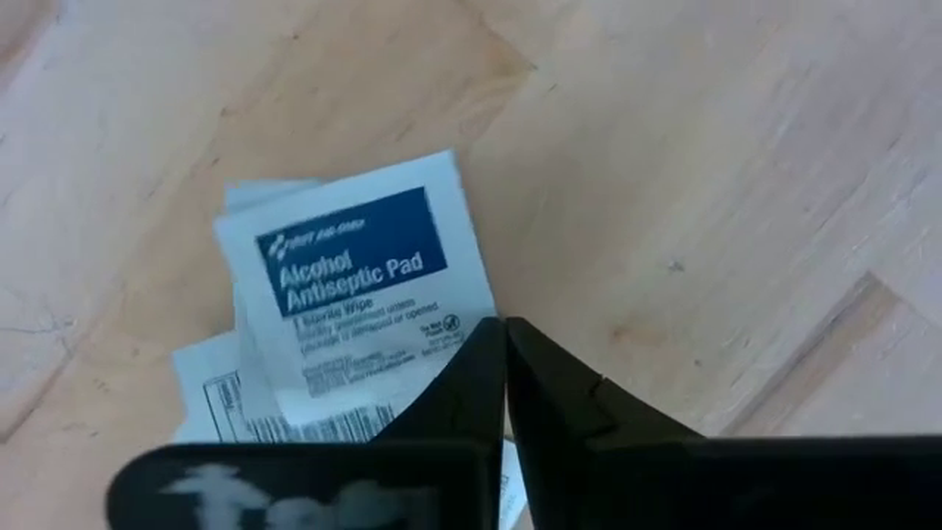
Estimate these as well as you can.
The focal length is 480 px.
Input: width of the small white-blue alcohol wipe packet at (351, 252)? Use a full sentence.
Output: The breadth of the small white-blue alcohol wipe packet at (351, 252) is about 5.4 centimeters.
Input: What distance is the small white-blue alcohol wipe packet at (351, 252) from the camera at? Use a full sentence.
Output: The camera sees the small white-blue alcohol wipe packet at (351, 252) at a depth of 10.6 centimeters.
